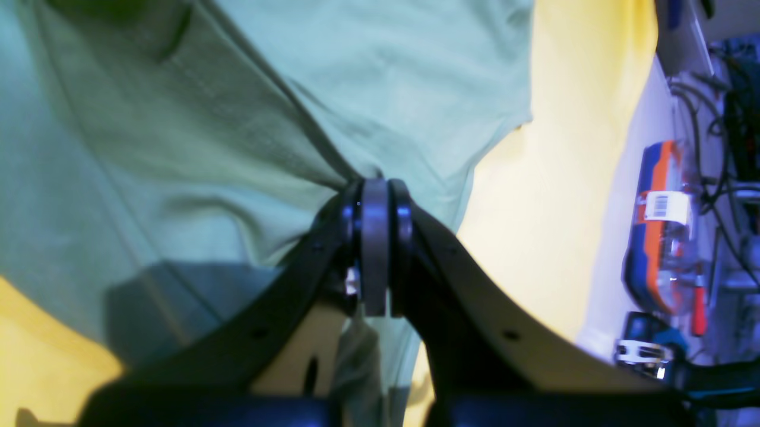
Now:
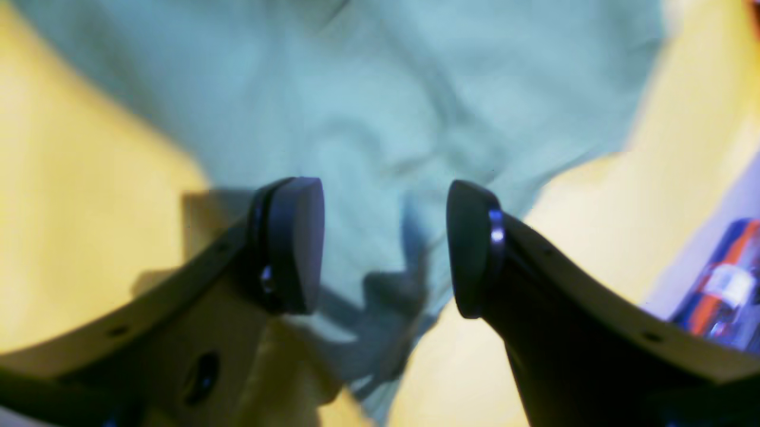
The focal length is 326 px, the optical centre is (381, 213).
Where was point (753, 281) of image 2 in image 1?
[689, 196]
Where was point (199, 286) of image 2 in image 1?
on the gripper
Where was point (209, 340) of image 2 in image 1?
on the gripper
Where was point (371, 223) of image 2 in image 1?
hidden
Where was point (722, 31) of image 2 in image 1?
out of view
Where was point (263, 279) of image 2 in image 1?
on the gripper
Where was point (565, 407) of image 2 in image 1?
on the gripper
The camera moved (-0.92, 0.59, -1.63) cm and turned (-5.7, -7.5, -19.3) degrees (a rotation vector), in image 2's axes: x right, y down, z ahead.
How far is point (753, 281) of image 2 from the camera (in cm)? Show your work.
In image 1: (689, 196)
Lens distortion: too large to triangulate
Depth: about 33.3 cm
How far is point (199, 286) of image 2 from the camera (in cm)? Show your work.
In image 1: it moves with the camera, so can't triangulate
Depth: about 6.6 cm
